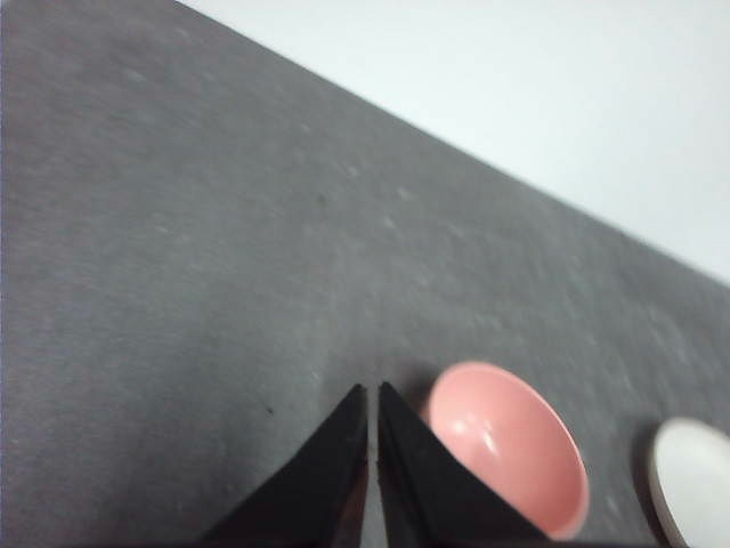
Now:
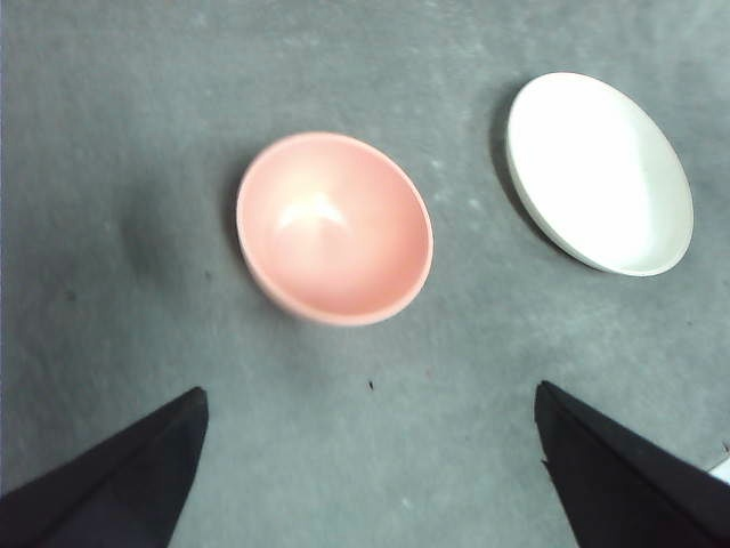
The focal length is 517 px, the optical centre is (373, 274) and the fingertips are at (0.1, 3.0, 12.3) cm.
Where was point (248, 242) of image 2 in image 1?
[437, 426]
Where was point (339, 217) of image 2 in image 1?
[496, 450]
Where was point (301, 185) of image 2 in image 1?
[477, 407]
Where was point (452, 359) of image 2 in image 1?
out of view
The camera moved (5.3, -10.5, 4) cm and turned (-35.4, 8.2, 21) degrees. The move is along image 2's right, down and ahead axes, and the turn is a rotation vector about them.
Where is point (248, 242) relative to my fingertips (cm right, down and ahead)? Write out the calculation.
In image 1: (437, 426)
Lens distortion: small
Corrected for the turn = (437, 426) rotated by (35.4, -8.2, -21) degrees = (353, 83)
Disparity in y = 83 - 242 = -159 px
Pixels from centre = 83 - 274 = -191 px
Depth = (focal length * move down - pixels from centre * move ahead) / disparity = (517 * (-10.5) - (-191) * 4) / (-159) = (-5428.5 - (-764)) / (-159) = -4664.5 / (-159) = 29.3 cm
Right of the camera = (x - centre x) * depth / focal length = (248 - 373) * 29.3 / 517 = -7.1 cm
Down from the camera = (y - centre y) * depth / focal length = (242 - 274) * 29.3 / 517 = -1.8 cm
Offset = (right, down, depth) - fingertips = (-7.1, -1.8, 29.3) - (0.1, 3.0, 12.3) = (-7.2, -4.8, 17.0) cm
Would closing now pinch that exact spot? no
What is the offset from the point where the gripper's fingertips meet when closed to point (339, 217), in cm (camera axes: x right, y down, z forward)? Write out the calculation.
In image 1: (496, 450)
Lens distortion: small
Corrected for the turn = (496, 450) rotated by (35.4, -8.2, -21) degrees = (414, 84)
Disparity in y = 84 - 217 = -133 px
Pixels from centre = 84 - 274 = -190 px
Depth = (focal length * move down - pixels from centre * move ahead) / disparity = (517 * (-10.5) - (-190) * 4) / (-133) = (-5428.5 - (-760)) / (-133) = -4668.5 / (-133) = 35.1 cm
Right of the camera = (x - centre x) * depth / focal length = (339 - 373) * 35.1 / 517 = -2.3 cm
Down from the camera = (y - centre y) * depth / focal length = (217 - 274) * 35.1 / 517 = -3.9 cm
Offset = (right, down, depth) - fingertips = (-2.3, -3.9, 35.1) - (0.1, 3.0, 12.3) = (-2.4, -6.9, 22.8) cm
Would closing now pinch that exact spot? no
